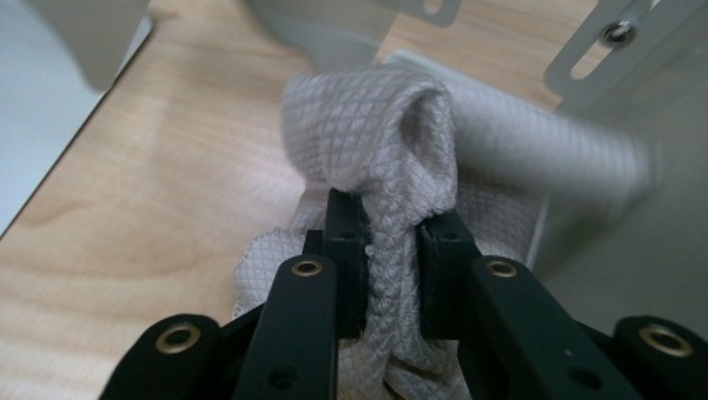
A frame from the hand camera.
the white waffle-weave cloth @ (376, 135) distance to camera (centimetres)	9
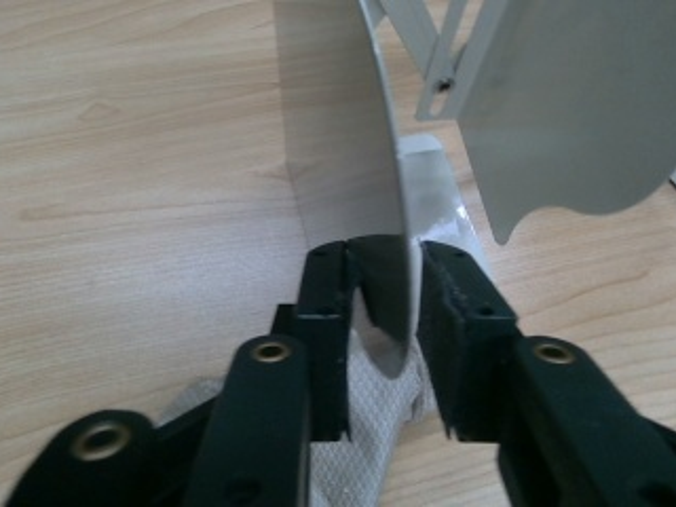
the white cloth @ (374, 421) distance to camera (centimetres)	19
